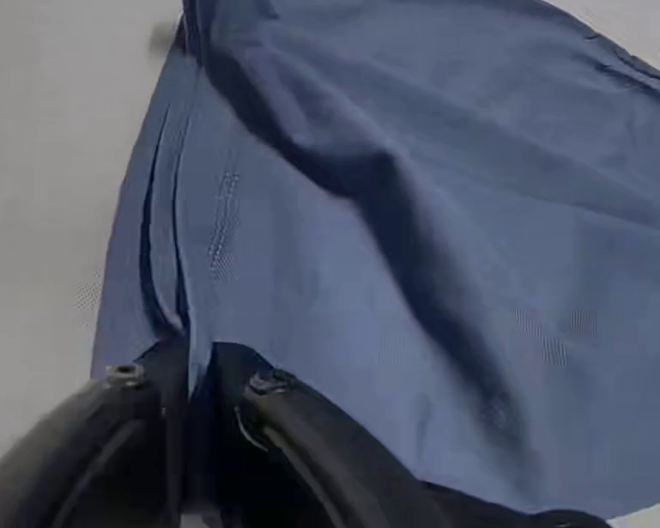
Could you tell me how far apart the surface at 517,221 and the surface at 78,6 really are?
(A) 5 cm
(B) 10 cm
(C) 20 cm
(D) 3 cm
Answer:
(C) 20 cm
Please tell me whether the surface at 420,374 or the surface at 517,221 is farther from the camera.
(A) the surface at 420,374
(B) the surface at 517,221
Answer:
(B) the surface at 517,221
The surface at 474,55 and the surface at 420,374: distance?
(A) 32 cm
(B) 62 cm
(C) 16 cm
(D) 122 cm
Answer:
(C) 16 cm
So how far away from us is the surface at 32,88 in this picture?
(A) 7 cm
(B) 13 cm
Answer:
(B) 13 cm
